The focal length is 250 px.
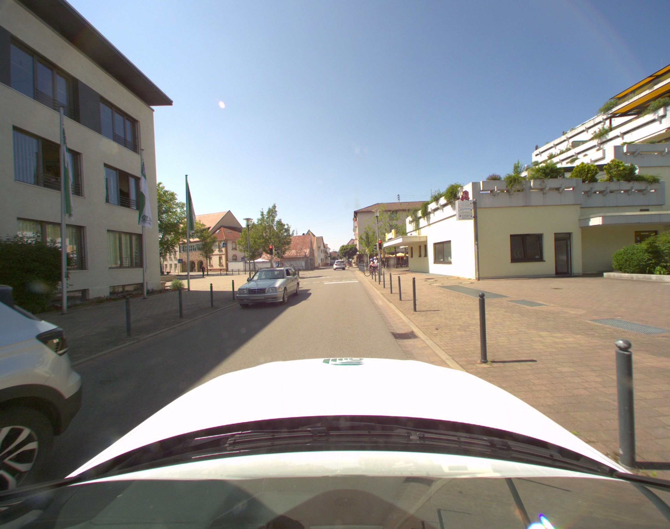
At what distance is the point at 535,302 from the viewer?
7294 millimetres

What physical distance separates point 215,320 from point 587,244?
1996 centimetres

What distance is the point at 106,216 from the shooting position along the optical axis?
40.5 ft

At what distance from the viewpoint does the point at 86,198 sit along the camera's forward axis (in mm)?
11440

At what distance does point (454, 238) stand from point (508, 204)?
3.36 metres

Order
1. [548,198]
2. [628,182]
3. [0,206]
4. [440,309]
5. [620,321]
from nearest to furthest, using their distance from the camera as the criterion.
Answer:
[620,321] < [440,309] < [0,206] < [548,198] < [628,182]

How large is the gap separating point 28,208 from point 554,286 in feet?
66.4

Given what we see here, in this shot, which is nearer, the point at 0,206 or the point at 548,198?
the point at 0,206

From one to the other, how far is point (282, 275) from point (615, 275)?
630 inches

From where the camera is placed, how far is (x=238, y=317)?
7448 mm

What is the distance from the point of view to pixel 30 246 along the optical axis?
7.89 m

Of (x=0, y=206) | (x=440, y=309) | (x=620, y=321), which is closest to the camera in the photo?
(x=620, y=321)

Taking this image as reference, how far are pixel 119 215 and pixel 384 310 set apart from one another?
14.4 metres

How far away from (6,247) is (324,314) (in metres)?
9.97

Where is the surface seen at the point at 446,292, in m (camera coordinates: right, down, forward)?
(4.23, 1.16, 9.92)

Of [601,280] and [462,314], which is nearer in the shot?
[462,314]

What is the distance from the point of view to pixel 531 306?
6.70 meters

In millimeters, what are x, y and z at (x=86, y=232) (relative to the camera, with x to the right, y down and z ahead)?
(-11480, -1386, 11355)

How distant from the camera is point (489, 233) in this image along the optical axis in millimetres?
13726

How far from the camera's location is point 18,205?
8980 millimetres

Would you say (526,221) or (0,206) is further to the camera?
(526,221)

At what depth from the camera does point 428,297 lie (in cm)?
915

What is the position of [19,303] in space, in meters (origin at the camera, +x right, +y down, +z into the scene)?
(-2.33, 0.29, 1.82)
